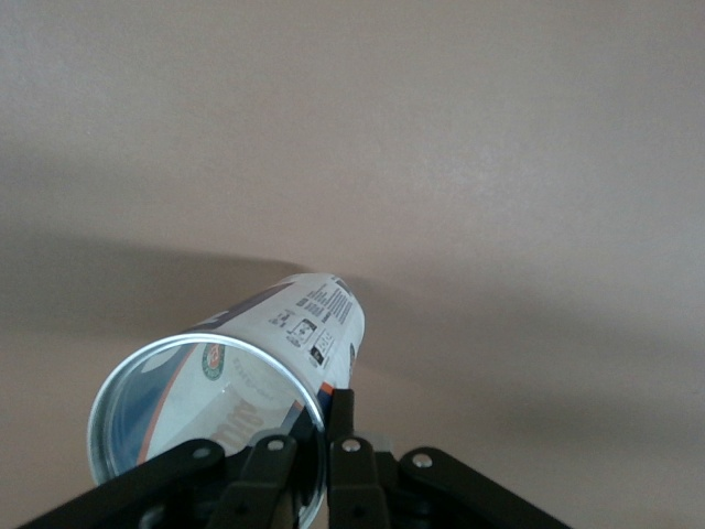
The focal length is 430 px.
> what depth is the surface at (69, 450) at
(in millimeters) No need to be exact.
353
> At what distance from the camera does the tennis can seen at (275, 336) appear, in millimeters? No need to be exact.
151
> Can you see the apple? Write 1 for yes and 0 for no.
0
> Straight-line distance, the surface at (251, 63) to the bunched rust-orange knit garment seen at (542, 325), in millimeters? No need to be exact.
Not visible
